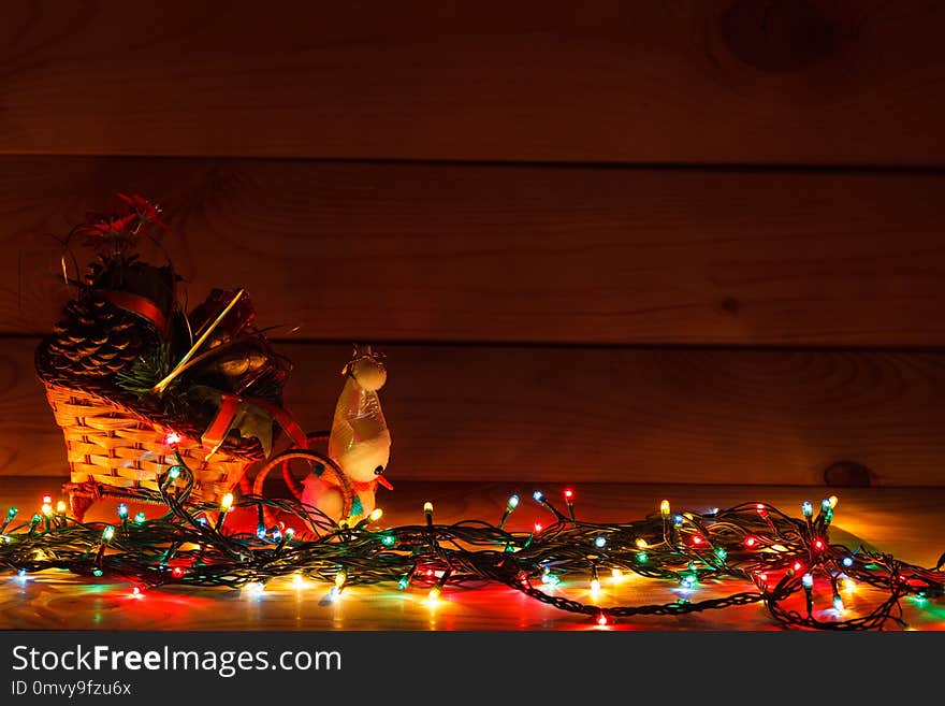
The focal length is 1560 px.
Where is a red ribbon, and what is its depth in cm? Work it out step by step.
Location: (139, 307)
Edges: (100, 291), (168, 325)
Span in the image = sqrt((168 - 100)**2 + (325 - 291)**2) = 76 px
Real span ~ 4.6 cm
Distance = focal length * real span / span in the image = 1560 * 4.6 / 76 = 94.4 cm
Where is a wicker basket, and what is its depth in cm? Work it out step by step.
Location: (130, 451)
Edges: (59, 426), (237, 481)
Span in the image = sqrt((237 - 59)**2 + (481 - 426)**2) = 186 px
Real span ~ 11.5 cm
Distance = focal length * real span / span in the image = 1560 * 11.5 / 186 = 96.5 cm
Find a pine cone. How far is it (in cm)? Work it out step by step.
Location: (104, 327)
Edges: (57, 383), (154, 267)
Span in the image = sqrt((154 - 57)**2 + (383 - 267)**2) = 151 px
Real span ~ 9.1 cm
Distance = focal length * real span / span in the image = 1560 * 9.1 / 151 = 94.0 cm
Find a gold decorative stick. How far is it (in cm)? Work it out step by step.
Location: (194, 347)
Edges: (156, 393), (243, 290)
Span in the image = sqrt((243 - 156)**2 + (393 - 290)**2) = 135 px
Real span ~ 8.2 cm
Distance = focal length * real span / span in the image = 1560 * 8.2 / 135 = 94.8 cm
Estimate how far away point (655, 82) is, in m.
1.143
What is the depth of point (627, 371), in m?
1.157
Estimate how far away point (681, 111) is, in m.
1.143
